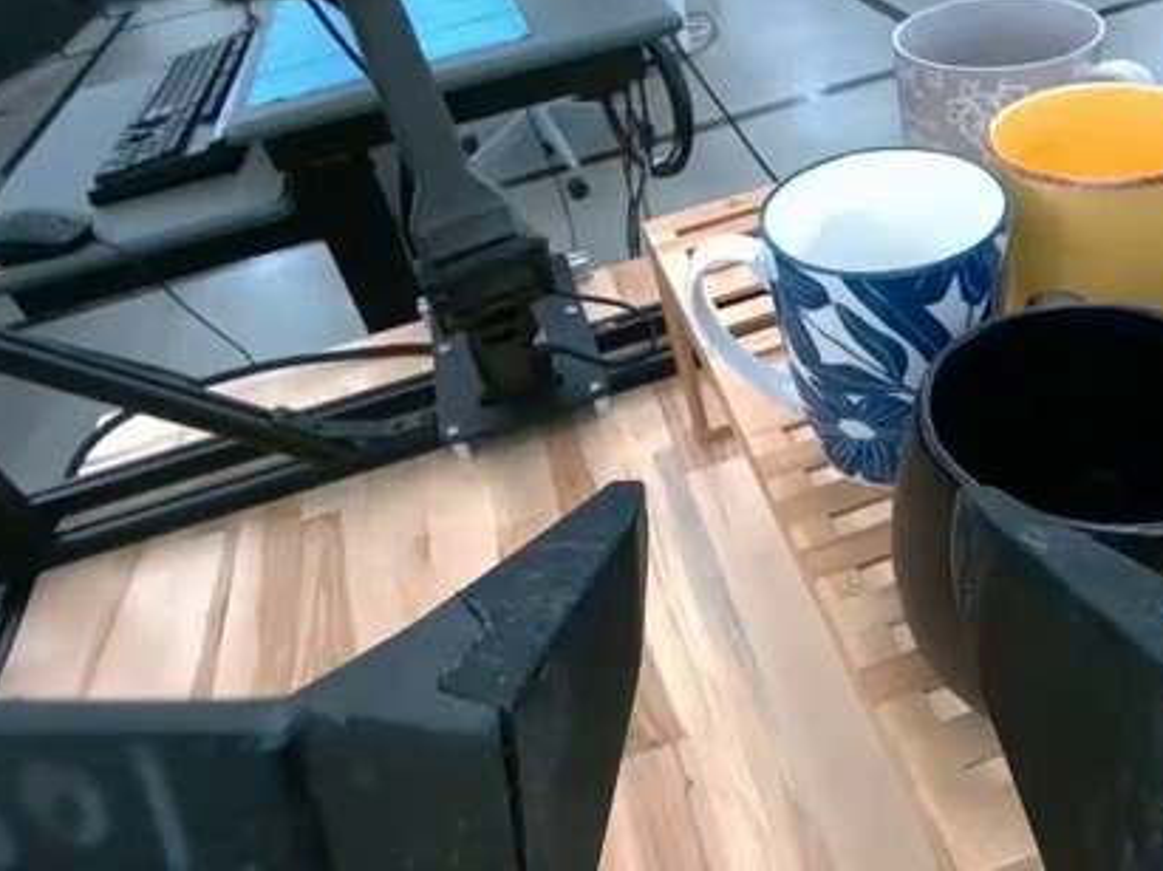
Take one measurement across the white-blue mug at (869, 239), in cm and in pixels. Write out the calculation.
Actual size: about 12.1 cm
Edge pixels: (773, 398), (924, 151)
Size in pixels = sqrt((924 - 773)^2 + (398 - 151)^2) = 289 px
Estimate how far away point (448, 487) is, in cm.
66.3
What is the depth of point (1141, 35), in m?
2.948
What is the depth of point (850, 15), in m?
3.450
